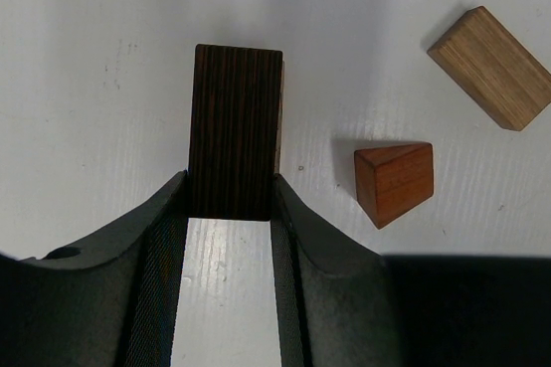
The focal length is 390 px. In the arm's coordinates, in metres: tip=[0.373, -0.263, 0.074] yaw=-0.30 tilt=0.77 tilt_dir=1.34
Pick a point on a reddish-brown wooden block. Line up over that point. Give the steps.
Reddish-brown wooden block: at (393, 175)
Spot straight below the gripper: (229, 182)
Gap right in the image ≈ 0.072 m
Gap up in the image ≈ -0.003 m
Image right, in the arm's axes = (cos(yaw), sin(yaw)) = (cos(-0.30), sin(-0.30)) = (0.955, -0.296)
Image up, in the arm's axes = (-sin(yaw), cos(yaw)) = (0.296, 0.955)
Move = gap right × image right + gap up × image up = 0.072 × (0.955, -0.296) + (-0.003) × (0.296, 0.955) = (0.068, -0.024) m
New position = tip + move = (0.373, -0.263) + (0.068, -0.024) = (0.441, -0.287) m
Distance to move = √(0.068² + (-0.024)²) = 0.072 m
Lined up before the move (within 0.02 m)? 0.072 ≥ 0.02, so no
